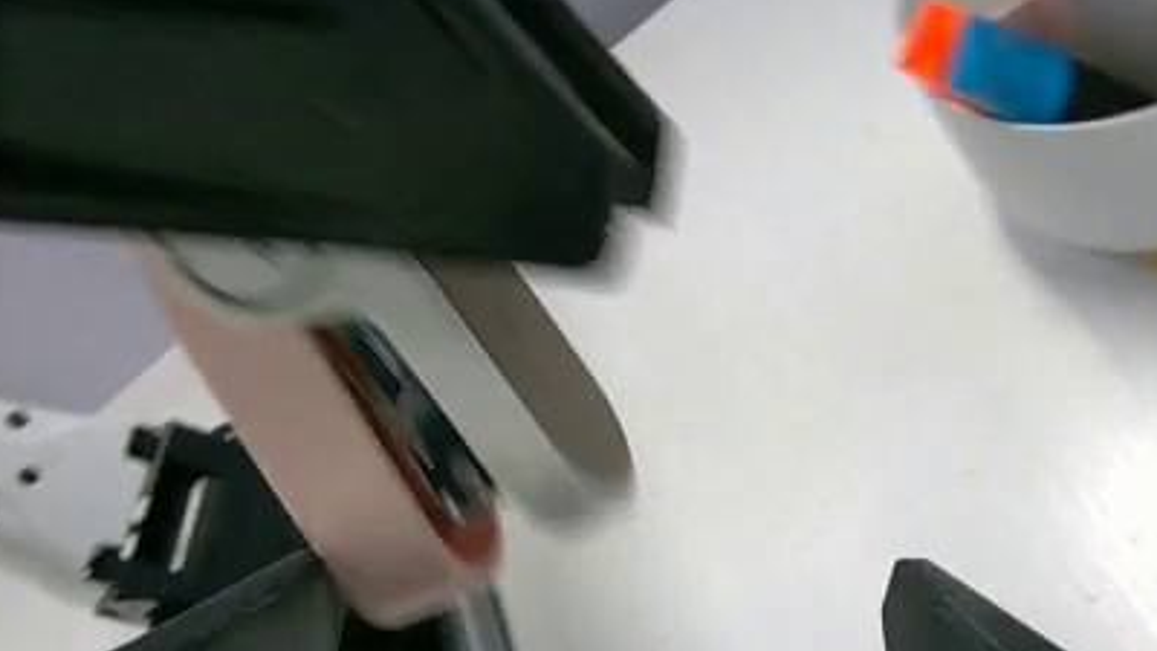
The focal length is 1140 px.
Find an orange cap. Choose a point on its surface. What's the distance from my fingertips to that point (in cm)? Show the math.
Where the fingertips would meet: pixel (608, 583), depth ≈ 14.9 cm
Orange cap: pixel (927, 53), depth ≈ 34.8 cm
Forward = object depth - fingertip depth = 34.8 - 14.9 = 19.9 cm
Right of the fingertips ≈ 9.0 cm
Down from the fingertips ≈ -13.7 cm
Straight-line distance = √(forward² + right² + down²) = √(19.9² + 9.0² + (-13.7)²) = 25.8 cm
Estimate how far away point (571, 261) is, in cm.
12.4
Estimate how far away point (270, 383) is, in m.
0.139
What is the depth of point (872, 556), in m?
0.415
